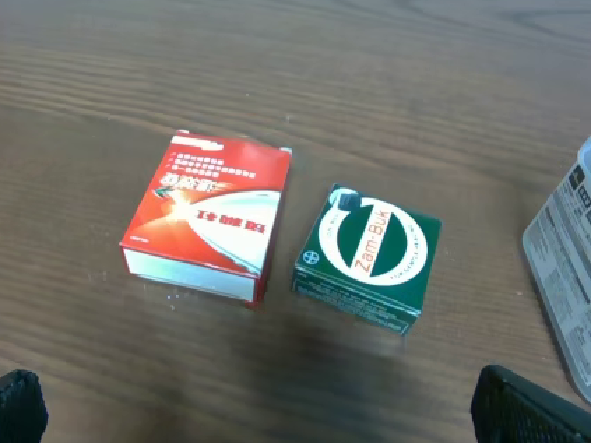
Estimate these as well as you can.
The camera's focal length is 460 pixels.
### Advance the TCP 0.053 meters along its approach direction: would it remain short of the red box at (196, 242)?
Yep

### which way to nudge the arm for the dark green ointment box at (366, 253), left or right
Right

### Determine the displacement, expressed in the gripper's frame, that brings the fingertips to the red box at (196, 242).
0.025 meters to the left, 0.031 meters down, 0.127 meters forward

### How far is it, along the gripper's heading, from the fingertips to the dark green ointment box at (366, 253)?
Approximately 0.128 meters

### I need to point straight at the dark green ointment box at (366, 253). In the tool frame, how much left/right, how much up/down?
0.060 meters to the right, 0.037 meters down

